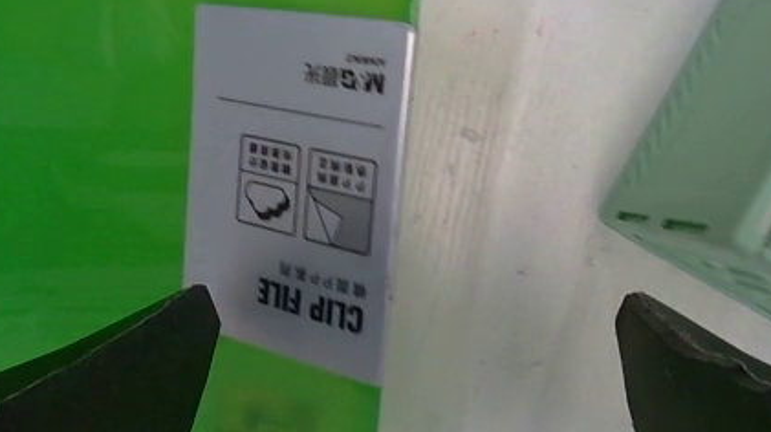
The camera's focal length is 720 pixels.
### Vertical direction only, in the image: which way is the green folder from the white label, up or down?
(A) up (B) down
A

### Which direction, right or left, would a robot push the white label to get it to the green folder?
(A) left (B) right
A

